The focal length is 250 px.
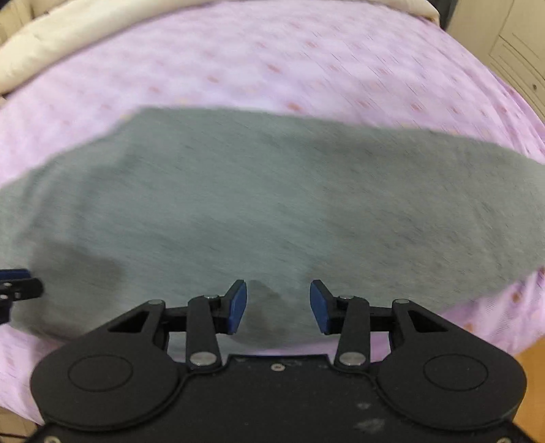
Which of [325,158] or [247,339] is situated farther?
[325,158]

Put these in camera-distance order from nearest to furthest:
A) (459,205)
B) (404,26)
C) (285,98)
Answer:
1. (459,205)
2. (285,98)
3. (404,26)

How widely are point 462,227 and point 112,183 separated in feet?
0.897

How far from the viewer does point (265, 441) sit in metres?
0.033

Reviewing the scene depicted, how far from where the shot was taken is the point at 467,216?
6.75 inches

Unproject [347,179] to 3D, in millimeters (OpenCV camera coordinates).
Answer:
(50, -33, 183)

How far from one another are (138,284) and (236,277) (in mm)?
66

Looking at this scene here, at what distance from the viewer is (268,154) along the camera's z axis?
18.7 cm

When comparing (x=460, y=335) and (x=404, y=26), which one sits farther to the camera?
(x=404, y=26)

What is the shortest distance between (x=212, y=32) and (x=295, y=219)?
0.372 meters

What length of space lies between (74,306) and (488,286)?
0.318 metres

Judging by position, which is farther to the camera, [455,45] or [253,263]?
[455,45]

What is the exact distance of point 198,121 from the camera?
18.8 cm

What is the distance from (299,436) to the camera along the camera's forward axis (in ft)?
0.112

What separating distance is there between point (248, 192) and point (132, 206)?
0.272 feet

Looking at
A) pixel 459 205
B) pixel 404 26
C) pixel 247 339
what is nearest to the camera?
pixel 247 339

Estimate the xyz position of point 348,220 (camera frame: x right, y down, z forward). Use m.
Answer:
(0.047, -0.002, 0.168)

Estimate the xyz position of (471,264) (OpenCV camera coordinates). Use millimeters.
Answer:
(149, 32, 154)

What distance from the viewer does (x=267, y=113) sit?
20.2cm

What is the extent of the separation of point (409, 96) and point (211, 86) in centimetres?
23.5

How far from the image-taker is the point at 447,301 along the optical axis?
14.4 centimetres

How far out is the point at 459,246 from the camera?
16.1 centimetres

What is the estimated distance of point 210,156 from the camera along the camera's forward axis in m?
0.179
